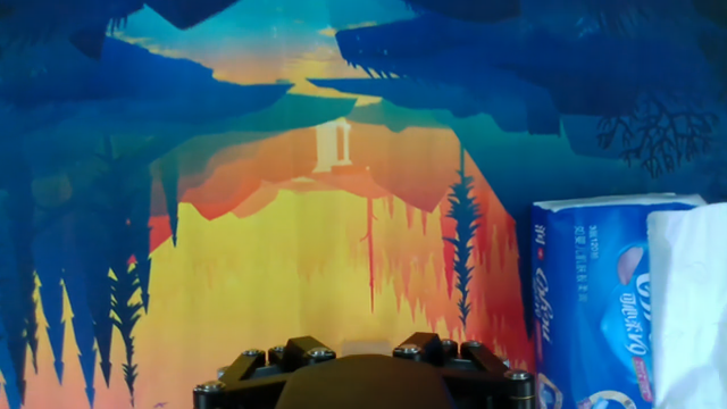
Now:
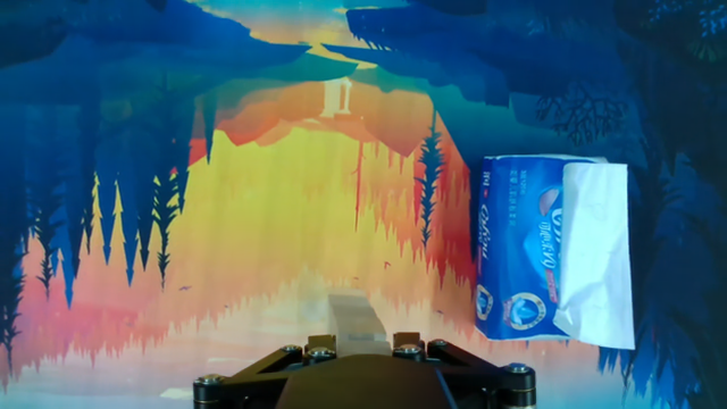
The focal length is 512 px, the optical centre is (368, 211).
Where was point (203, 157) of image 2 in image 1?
[168, 239]
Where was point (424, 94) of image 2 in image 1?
[446, 130]
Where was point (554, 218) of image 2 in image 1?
[640, 287]
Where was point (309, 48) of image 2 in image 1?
[291, 86]
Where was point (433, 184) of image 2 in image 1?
[468, 244]
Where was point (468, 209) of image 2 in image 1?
[517, 272]
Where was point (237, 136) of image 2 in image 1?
[209, 208]
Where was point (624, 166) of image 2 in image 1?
[725, 205]
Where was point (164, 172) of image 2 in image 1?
[120, 262]
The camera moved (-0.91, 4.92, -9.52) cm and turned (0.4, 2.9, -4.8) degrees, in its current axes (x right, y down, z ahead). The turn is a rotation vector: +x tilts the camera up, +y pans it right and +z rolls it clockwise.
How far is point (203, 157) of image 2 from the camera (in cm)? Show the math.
Same point in image 1: (168, 239)
Lens distortion: small
Without the rotation = (168, 239) rotated by (-0.4, -2.9, 4.8) degrees = (136, 225)
Disparity in y = 225 − 157 = 68 px
Pixels from centre = 225 − 211 = 14 px
Depth = (focal length × move down − pixels from centre × move ahead) ÷ disparity = (512 × 4.92 − 14 × (-9.52)) ÷ 68 = (2519.04 − (-133.28)) ÷ 68 = 2652.32 ÷ 68 = 39.0 cm
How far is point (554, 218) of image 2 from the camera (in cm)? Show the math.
Same point in image 1: (640, 287)
Lens distortion: small
Without the rotation = (640, 287) rotated by (-0.4, -2.9, 4.8) degrees = (601, 310)
Disparity in y = 310 − 218 = 92 px
Pixels from centre = 310 − 211 = 99 px
Depth = (focal length × move down − pixels from centre × move ahead) ÷ disparity = (512 × 4.92 − 99 × (-9.52)) ÷ 92 = (2519.04 − (-942.48)) ÷ 92 = 3461.52 ÷ 92 = 37.6 cm
